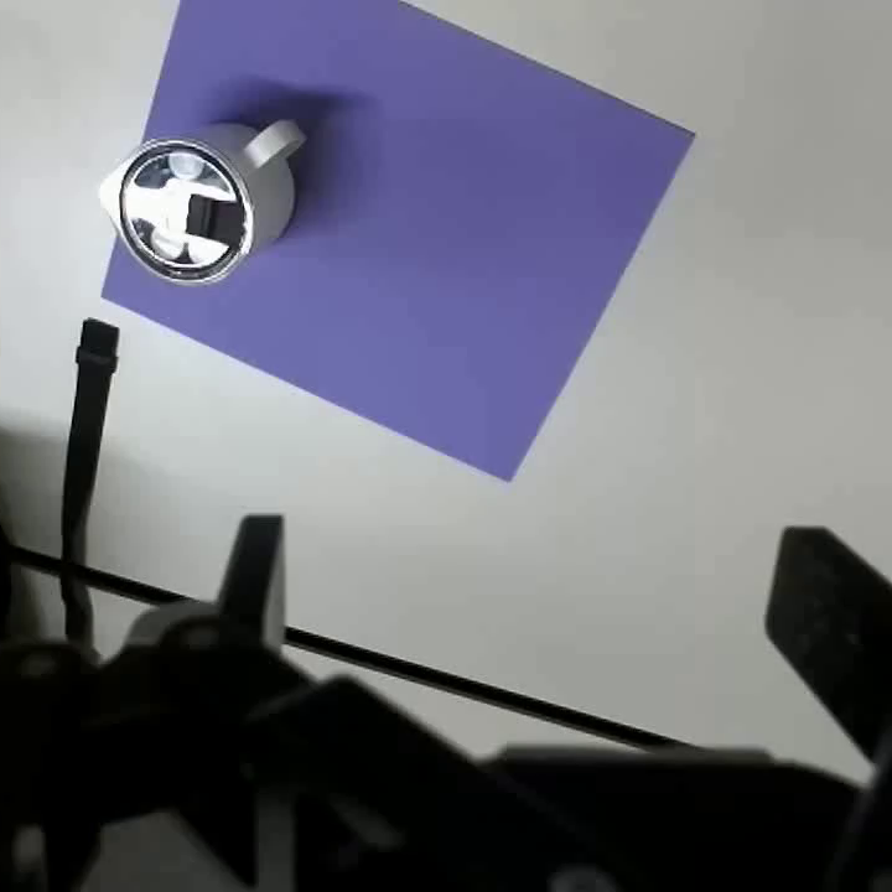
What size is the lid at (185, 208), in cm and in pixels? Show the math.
True span: about 8.0 cm
Edge pixels: (185, 141), (185, 281)
Span in pixels = 281 - 141 = 140 px
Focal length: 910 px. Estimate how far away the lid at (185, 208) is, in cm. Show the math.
Depth = focal length * true span / span in pixels = 910 * 8.0 / 140 = 52.0 cm
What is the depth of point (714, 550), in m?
0.661
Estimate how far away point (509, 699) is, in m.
0.753
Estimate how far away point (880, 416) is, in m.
0.600
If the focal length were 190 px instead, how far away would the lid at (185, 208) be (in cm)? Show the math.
Depth = focal length * true span / span in pixels = 190 * 8.0 / 140 = 10.9 cm
